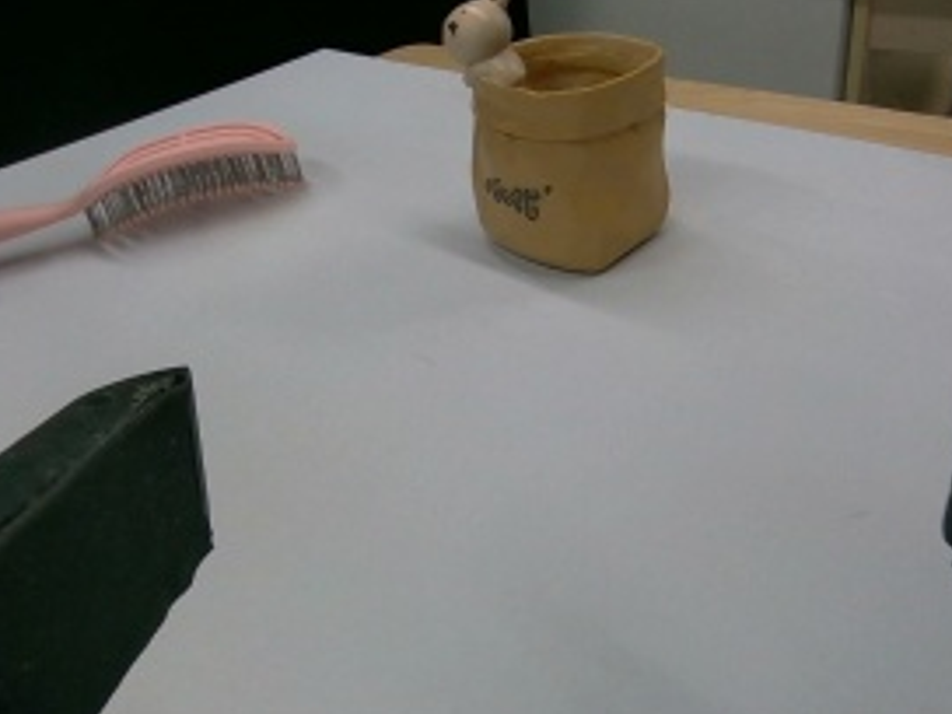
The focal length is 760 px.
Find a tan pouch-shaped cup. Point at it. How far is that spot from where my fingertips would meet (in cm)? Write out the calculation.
Where the fingertips would meet: at (566, 386), depth ≈ 11.2 cm
Tan pouch-shaped cup: at (572, 152), depth ≈ 28.2 cm
Forward = object depth − fingertip depth = 28.2 − 11.2 = 17.0 cm
Right of the fingertips ≈ 1.6 cm
Down from the fingertips ≈ -7.7 cm
Distance = √(forward² + right² + down²) = √(17.0² + 1.6² + (-7.7)²) = 18.7 cm
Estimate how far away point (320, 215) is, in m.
0.401
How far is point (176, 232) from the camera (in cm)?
41.1
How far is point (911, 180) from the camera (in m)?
0.342
